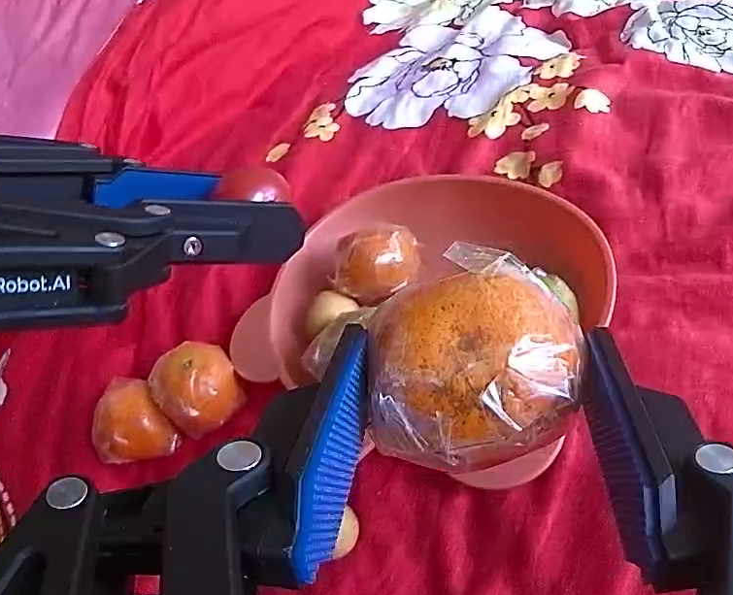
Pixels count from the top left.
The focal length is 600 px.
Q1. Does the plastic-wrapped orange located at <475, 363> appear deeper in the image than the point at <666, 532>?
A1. Yes

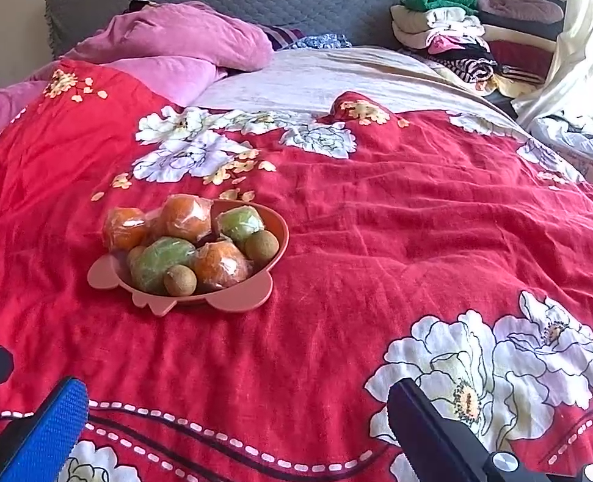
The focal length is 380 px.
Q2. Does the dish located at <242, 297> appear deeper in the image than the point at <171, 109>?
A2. No

